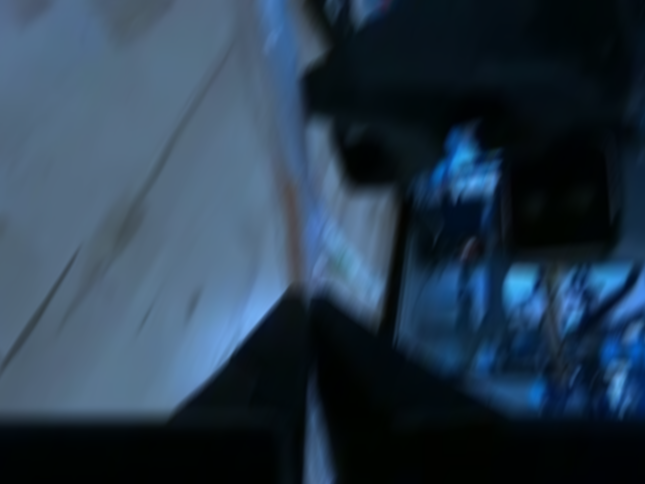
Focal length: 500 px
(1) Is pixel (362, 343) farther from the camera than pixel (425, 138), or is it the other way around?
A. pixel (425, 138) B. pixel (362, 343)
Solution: A
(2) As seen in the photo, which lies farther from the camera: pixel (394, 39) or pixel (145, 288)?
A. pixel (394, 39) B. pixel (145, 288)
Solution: B
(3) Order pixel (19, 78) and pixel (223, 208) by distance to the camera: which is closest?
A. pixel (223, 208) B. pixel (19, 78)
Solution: B
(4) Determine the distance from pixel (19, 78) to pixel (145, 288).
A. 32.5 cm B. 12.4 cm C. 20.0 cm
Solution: B
